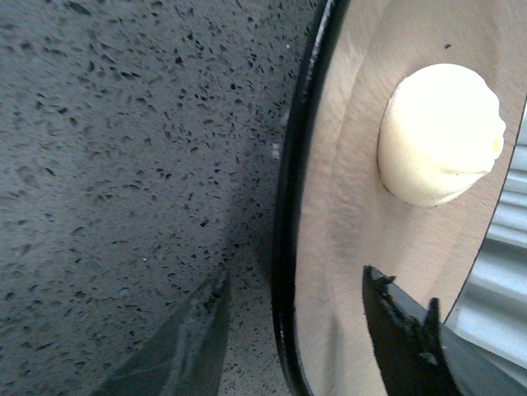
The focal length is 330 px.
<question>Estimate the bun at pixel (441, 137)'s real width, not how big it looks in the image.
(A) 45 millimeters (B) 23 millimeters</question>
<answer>A</answer>
